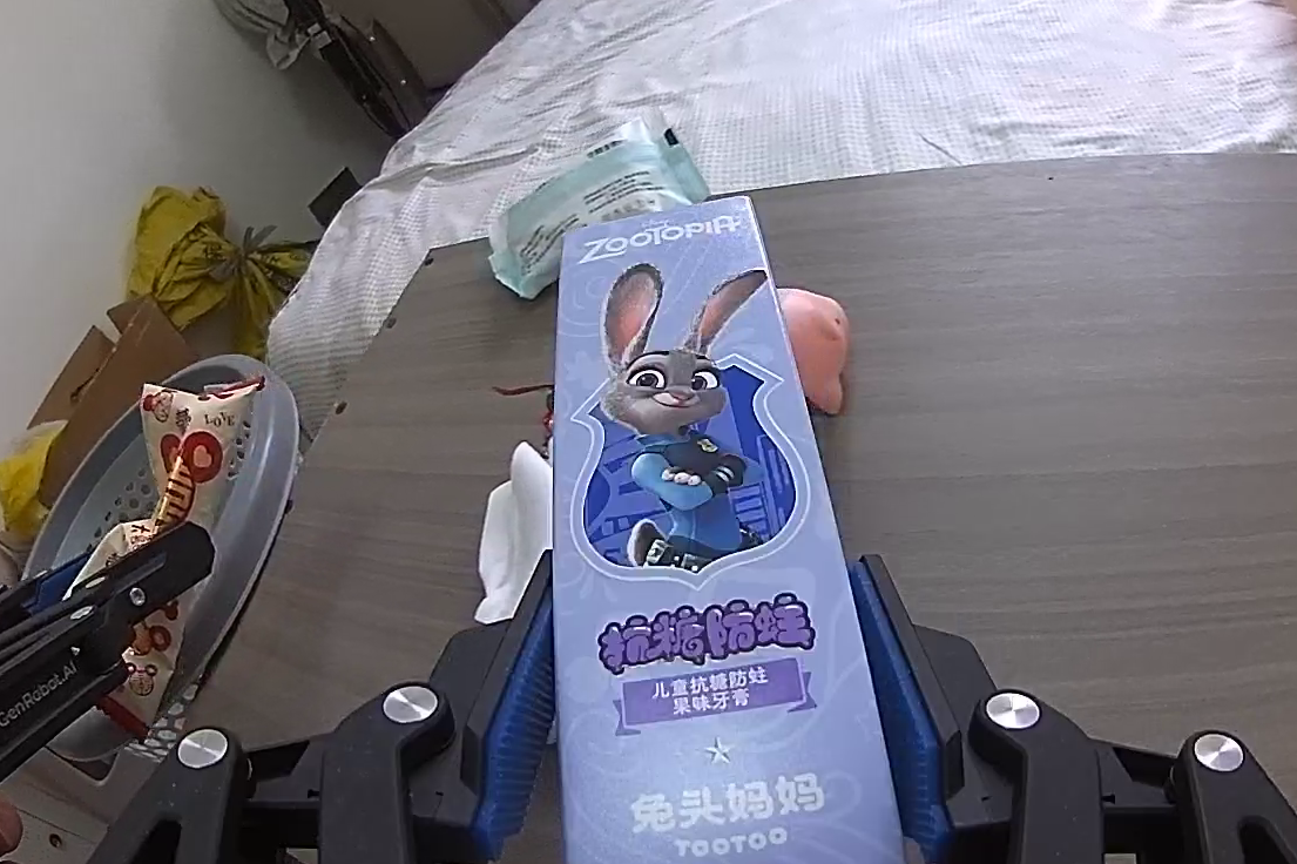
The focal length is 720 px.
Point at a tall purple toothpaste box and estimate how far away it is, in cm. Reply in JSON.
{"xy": [727, 792], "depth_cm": 8.0}
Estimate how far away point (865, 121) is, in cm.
49.7
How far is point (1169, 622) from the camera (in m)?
0.14
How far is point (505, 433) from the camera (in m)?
0.27
